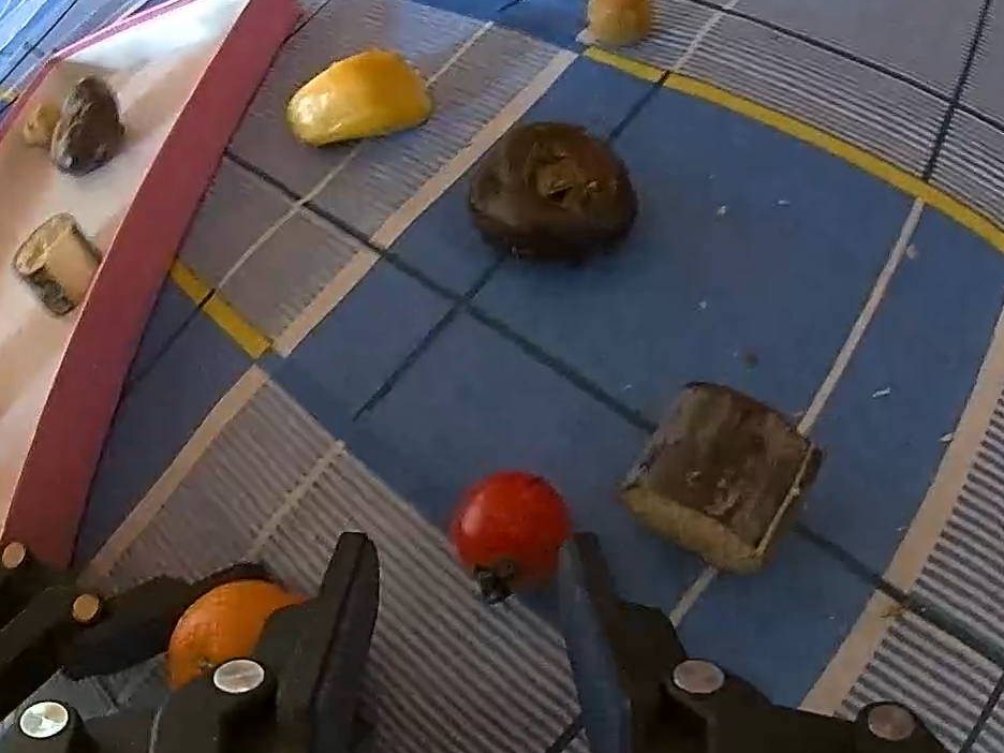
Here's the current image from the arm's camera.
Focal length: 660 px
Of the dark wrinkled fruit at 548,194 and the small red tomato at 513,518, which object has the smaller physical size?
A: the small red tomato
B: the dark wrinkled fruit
A
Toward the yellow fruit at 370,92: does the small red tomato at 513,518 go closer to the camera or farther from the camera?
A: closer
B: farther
B
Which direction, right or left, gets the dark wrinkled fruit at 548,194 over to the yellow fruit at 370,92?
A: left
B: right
A
